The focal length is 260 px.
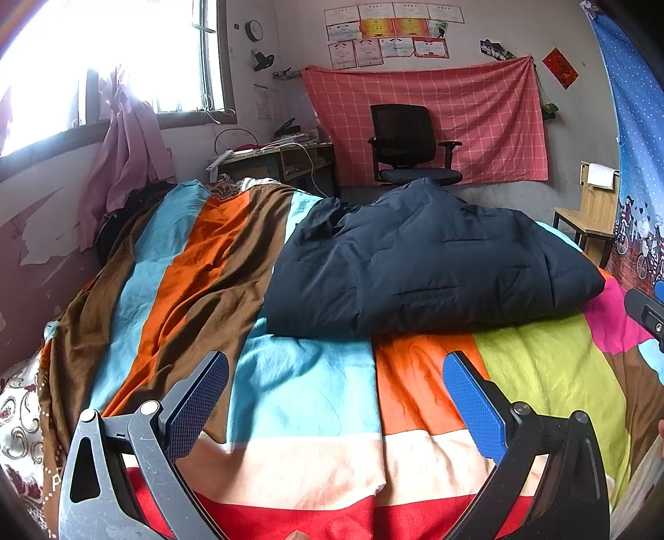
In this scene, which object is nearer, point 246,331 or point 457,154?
point 246,331

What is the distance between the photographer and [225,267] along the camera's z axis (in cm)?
51.7

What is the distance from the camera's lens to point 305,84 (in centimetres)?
152.1

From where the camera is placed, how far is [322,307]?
31.8 cm

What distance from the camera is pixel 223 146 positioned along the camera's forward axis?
3.565ft

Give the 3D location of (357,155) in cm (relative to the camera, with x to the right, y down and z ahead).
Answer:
(18.0, -93.8, 176.4)

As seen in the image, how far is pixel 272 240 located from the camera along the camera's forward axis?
1.944ft

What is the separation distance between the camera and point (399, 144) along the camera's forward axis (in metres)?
1.529

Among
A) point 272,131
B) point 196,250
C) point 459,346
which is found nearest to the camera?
point 459,346

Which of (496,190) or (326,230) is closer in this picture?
(326,230)

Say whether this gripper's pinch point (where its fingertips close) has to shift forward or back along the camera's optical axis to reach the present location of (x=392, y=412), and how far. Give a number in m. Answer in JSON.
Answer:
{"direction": "forward", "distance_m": 0.111}

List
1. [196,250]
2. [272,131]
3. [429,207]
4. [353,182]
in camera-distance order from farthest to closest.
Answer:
[353,182]
[272,131]
[196,250]
[429,207]

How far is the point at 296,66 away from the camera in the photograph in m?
1.514

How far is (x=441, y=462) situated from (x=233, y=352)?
268 millimetres

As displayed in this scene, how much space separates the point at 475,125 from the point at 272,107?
60.04 inches

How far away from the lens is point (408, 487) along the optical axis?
0.531ft

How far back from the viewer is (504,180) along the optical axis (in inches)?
63.36

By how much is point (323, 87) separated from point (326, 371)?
6.499ft

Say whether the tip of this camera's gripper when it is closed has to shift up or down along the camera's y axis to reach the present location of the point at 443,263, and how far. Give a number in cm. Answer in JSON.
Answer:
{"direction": "up", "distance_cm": 5.4}

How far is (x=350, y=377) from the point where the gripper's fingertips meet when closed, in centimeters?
18.3

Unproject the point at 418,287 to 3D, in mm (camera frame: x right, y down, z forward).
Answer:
(99, 9, 285)

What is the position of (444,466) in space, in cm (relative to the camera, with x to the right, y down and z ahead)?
(10.2, 17.1, 16.9)

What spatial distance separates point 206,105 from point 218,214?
2.842 ft

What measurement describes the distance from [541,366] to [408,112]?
180.4 cm

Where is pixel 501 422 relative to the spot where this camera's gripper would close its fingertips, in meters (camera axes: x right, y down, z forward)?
(0.053, 0.010, -0.073)

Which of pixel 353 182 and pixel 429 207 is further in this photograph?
pixel 353 182

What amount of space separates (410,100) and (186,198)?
1683 mm
